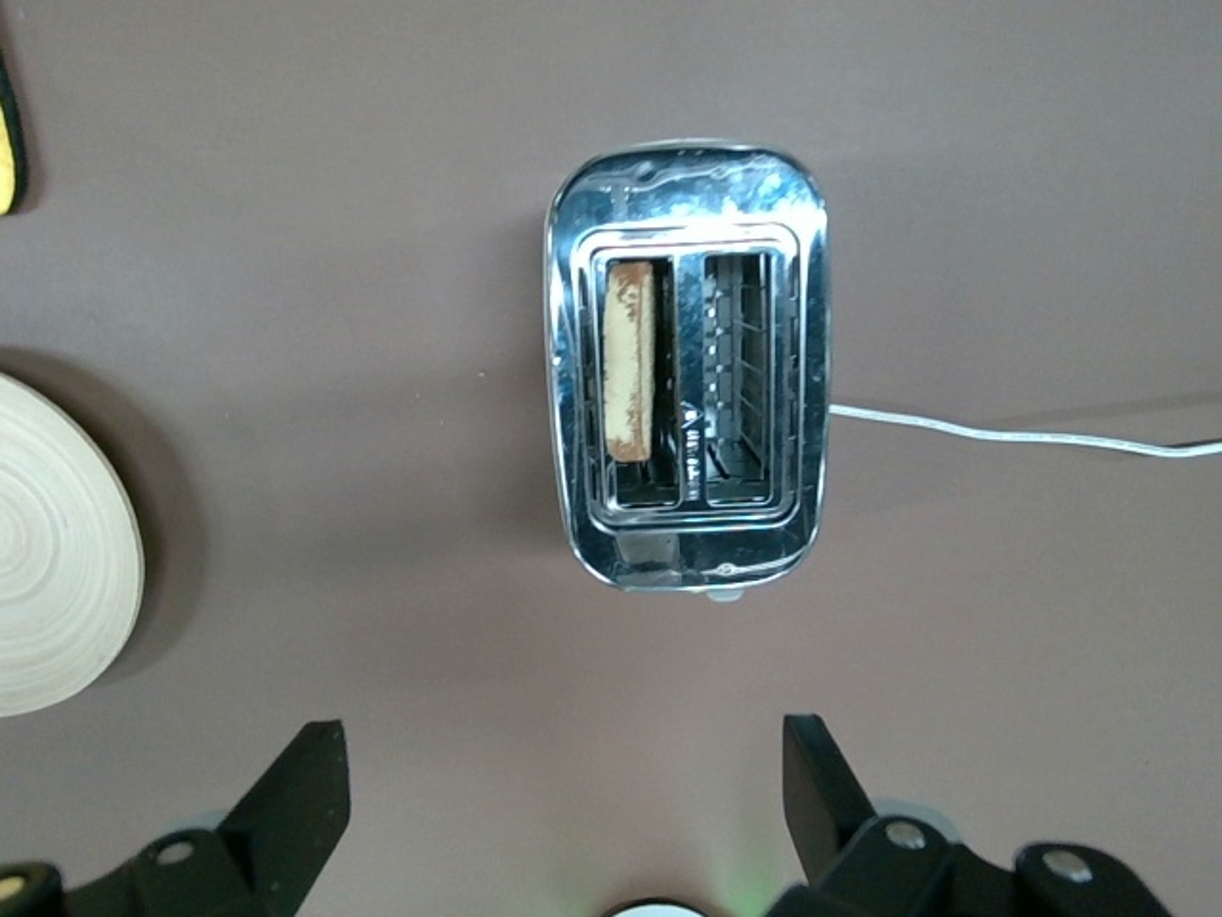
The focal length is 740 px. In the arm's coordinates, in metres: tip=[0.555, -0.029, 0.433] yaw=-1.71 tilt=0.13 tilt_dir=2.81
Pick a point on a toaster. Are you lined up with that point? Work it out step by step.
Toaster: at (684, 247)
Where the gripper would land: (602, 456)
Error right in the image ~ 0.045 m
Error up in the image ~ 0.112 m
Image right, in the arm's axes = (cos(yaw), sin(yaw)) = (cos(-1.71), sin(-1.71)) = (-0.139, -0.990)
Image up, in the arm's axes = (-sin(yaw), cos(yaw)) = (0.990, -0.139)
Move = error right * image right + error up * image up = 0.045 * (-0.139, -0.990) + 0.112 * (0.990, -0.139) = (0.105, -0.060) m
New position = tip + move = (0.555, -0.029) + (0.105, -0.060) = (0.660, -0.089) m
Distance to move = sqrt(0.105**2 + (-0.060)**2) = 0.121 m
Lined up (within 0.02 m)? 0.121 >= 0.02, so no
